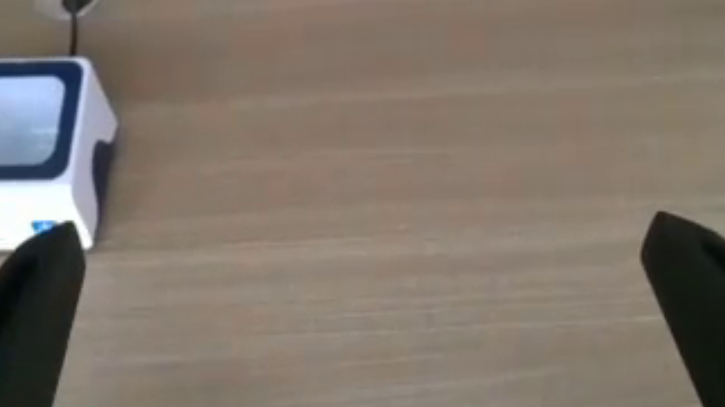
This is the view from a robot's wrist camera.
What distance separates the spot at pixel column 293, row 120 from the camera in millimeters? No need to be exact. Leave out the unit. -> 522
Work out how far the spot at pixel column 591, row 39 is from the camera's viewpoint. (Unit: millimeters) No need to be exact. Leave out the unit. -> 580
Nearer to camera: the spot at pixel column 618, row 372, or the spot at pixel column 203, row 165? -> spot at pixel column 618, row 372
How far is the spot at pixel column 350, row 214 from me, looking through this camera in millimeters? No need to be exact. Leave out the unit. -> 478
